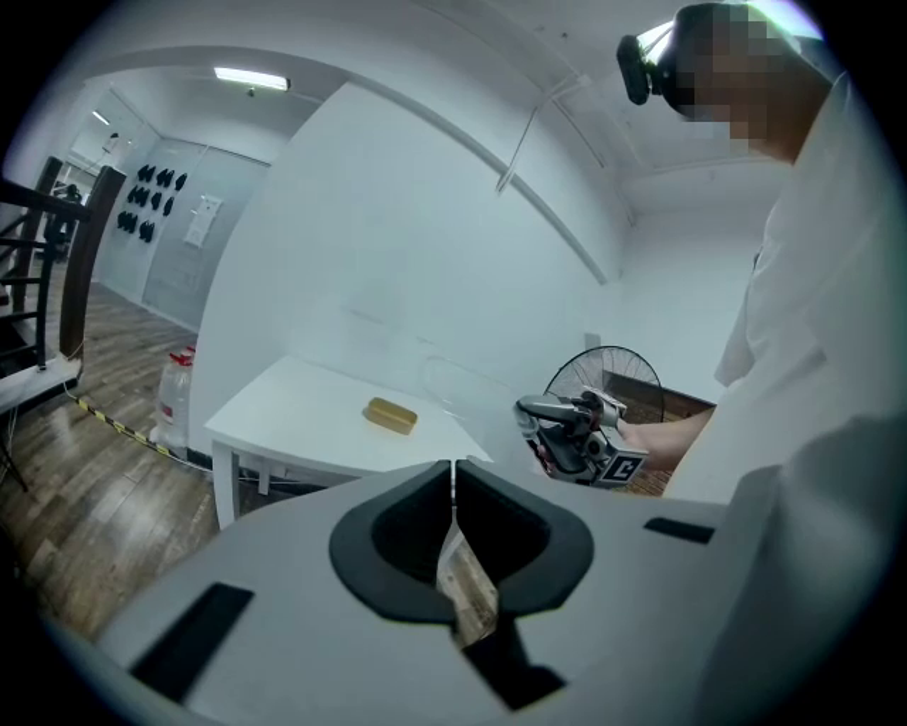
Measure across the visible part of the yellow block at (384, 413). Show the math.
Physical span ≈ 16.3 cm
Edge pixels: (366, 406), (414, 425)
Span in the image = √((414 - 366)² + (425 - 406)²) = 52 px
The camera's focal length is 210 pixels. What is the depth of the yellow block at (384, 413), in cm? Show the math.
Depth = focal length × physical span / span in the image = 210 × 16.3 / 52 = 65.8 cm
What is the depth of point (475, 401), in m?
1.24
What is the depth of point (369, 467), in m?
0.43
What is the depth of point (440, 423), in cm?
87.8
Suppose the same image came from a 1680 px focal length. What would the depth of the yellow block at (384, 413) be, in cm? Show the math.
Depth = focal length × physical span / span in the image = 1680 × 16.3 / 52 = 526.6 cm
